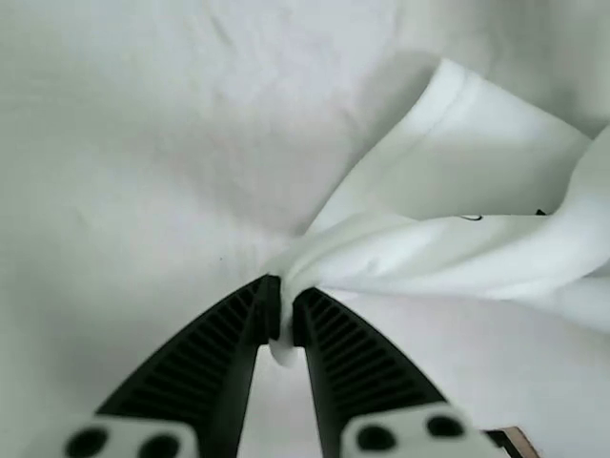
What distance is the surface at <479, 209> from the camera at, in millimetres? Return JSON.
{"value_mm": 189}

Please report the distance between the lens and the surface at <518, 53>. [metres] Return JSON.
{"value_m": 0.179}

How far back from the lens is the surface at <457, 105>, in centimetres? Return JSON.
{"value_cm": 18.5}

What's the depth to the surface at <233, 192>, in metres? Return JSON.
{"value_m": 0.204}

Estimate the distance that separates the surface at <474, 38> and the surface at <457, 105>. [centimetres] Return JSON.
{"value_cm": 2.7}

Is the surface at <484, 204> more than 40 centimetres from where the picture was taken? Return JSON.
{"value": false}

